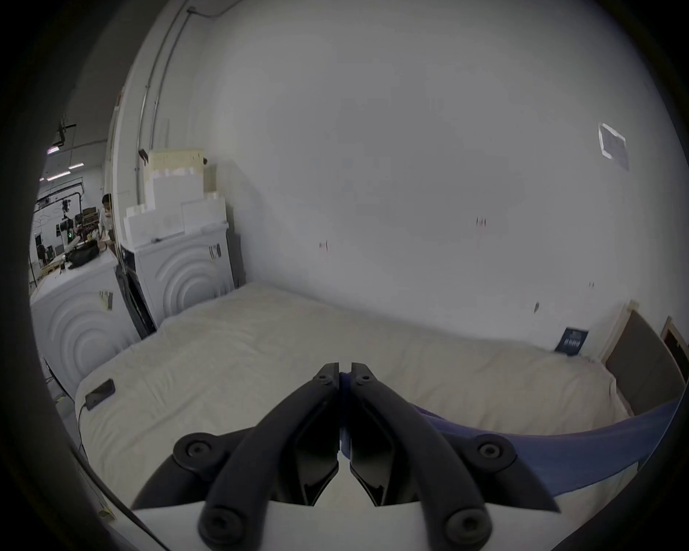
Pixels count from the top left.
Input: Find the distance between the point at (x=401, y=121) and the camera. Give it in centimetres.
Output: about 60 cm
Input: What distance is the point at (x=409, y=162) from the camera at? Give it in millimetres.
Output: about 650 mm
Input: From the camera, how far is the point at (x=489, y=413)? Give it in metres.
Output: about 0.39 m
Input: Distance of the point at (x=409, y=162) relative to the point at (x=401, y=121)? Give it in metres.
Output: about 0.17 m
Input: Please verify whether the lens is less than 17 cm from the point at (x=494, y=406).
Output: no
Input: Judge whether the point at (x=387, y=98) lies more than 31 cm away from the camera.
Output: yes
